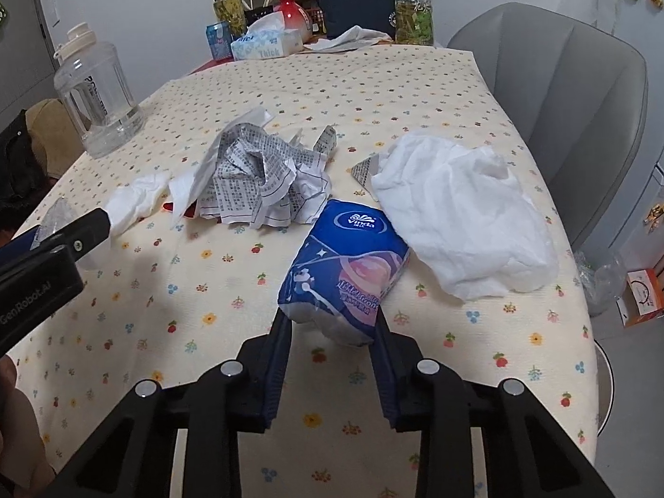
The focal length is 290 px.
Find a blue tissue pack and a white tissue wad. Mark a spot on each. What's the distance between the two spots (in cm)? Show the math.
Blue tissue pack: at (351, 256), depth ~ 12.0 cm
White tissue wad: at (452, 200), depth ~ 13.0 cm
Difference in the image plane ~ 5.6 cm
Depth difference = 13.0 - 12.0 = 1.0 cm
Distance = sqrt(difference in the image plane**2 + depth difference**2) = sqrt(5.6**2 + 1.0**2) = 5.7 cm
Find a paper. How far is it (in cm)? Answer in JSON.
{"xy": [356, 37], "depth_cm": 55.9}
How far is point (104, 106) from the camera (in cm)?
31.9
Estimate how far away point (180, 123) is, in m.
0.360
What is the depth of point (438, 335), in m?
0.131
